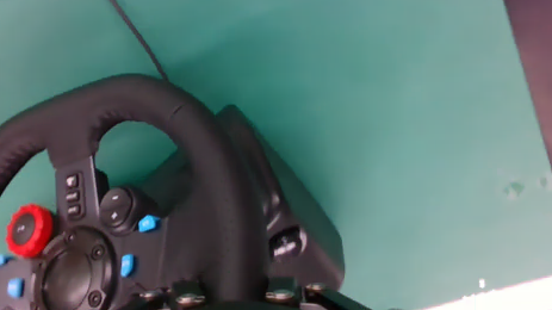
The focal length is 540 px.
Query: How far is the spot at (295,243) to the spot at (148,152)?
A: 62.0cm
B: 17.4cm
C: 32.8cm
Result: B
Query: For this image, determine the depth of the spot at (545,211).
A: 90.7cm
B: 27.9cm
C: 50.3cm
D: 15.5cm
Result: C
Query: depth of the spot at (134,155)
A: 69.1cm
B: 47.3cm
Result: B
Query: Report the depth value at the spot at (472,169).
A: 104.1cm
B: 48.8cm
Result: B
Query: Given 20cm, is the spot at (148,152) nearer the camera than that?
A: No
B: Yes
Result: A
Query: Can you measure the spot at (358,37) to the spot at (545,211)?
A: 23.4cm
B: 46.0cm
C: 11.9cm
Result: A
